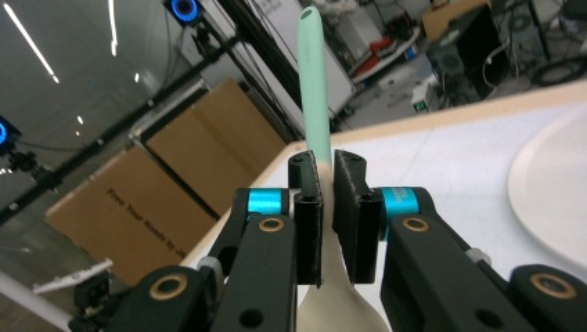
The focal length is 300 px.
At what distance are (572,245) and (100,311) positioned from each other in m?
0.533

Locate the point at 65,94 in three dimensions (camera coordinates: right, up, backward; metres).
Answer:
(-1.781, 0.550, -2.328)

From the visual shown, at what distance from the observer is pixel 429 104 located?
1679 mm

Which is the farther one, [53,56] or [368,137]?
[53,56]

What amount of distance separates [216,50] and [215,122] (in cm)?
76.9

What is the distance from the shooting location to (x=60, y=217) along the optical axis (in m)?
1.674

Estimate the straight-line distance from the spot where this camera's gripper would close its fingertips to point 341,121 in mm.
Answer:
2595

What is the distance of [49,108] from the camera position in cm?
228.0

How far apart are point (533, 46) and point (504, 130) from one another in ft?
4.833

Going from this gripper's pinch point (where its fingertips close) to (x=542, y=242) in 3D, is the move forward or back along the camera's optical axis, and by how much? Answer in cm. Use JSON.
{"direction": "forward", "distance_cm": 9.7}

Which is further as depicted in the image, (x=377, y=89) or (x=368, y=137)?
(x=377, y=89)

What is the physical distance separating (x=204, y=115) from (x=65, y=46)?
1.322 meters

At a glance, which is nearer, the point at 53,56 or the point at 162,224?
the point at 162,224

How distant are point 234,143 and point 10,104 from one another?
1654mm

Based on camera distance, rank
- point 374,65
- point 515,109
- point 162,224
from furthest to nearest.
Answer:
point 374,65
point 162,224
point 515,109

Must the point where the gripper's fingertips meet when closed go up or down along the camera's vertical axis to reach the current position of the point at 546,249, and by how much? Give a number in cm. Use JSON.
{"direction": "down", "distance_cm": 5.4}

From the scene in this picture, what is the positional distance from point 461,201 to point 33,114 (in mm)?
2899

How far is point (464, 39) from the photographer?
1.444 m

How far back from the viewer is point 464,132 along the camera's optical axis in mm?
376

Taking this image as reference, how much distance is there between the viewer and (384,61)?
2727 millimetres

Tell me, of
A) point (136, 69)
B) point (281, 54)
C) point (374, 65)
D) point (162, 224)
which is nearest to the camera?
point (281, 54)

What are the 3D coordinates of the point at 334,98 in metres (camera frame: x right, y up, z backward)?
(0.352, 0.579, -2.629)

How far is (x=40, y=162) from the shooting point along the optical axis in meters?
1.077

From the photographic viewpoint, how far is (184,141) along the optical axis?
6.585 feet

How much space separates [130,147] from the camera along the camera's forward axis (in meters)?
1.978

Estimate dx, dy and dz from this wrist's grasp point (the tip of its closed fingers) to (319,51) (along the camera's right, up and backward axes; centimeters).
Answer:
(0.2, 5.7, -2.1)

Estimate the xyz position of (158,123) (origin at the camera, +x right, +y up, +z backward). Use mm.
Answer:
(-938, 286, -2078)
